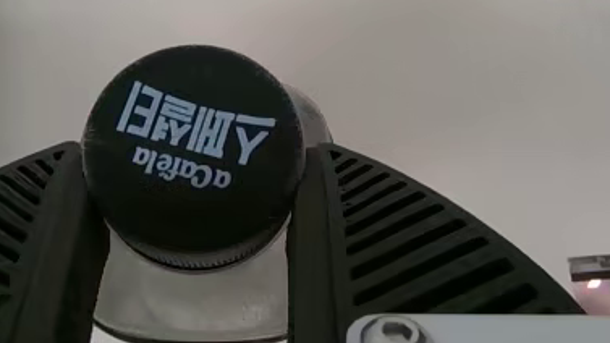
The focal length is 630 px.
After exchanging the two side halves of this picture, would the left half contain the black cap near [194, 138]?
Answer: no
To blur out the black cap near [194, 138] for privacy, which half of the image should I blur, right or left?
Answer: left
